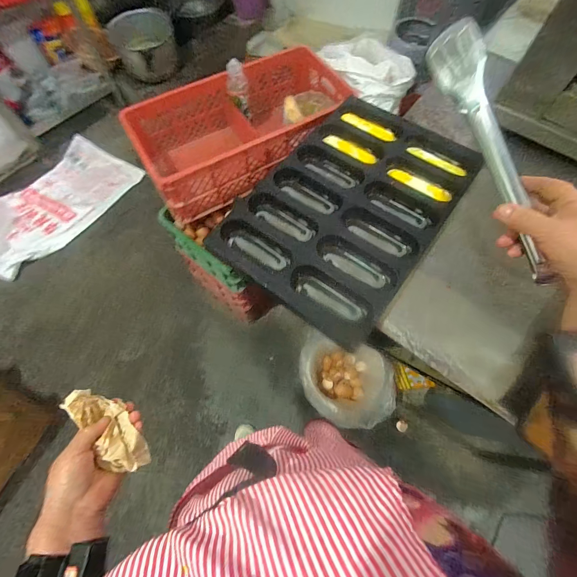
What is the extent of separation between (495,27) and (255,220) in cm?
115.6

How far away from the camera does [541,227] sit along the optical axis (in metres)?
0.300

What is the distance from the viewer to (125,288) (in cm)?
150.9

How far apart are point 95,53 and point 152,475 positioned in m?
2.337

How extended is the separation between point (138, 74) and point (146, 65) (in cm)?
6.5

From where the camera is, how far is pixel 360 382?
1206 mm

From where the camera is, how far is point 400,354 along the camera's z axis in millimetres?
757

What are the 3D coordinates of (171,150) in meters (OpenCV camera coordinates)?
(-0.408, -0.480, 1.071)

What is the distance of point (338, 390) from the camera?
1.177 m

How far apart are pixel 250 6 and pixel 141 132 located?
179.9cm

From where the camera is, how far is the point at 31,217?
65.86 inches

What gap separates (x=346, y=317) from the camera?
2.147 feet

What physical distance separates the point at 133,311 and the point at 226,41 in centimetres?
188.2

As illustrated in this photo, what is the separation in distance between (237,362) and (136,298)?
23.09 inches

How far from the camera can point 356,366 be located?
1228mm

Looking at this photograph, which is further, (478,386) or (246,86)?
(246,86)

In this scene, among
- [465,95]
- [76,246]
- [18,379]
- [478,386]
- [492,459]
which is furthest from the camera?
[76,246]

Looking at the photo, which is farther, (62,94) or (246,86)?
(62,94)

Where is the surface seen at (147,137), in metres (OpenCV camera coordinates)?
(-0.448, -0.480, 0.977)

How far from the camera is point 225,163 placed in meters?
0.874

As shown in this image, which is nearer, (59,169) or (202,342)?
(202,342)

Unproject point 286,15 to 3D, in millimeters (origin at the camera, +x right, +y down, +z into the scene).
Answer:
(-12, -1860, 2093)

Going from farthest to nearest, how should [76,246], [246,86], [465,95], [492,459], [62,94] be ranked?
[62,94], [76,246], [492,459], [246,86], [465,95]
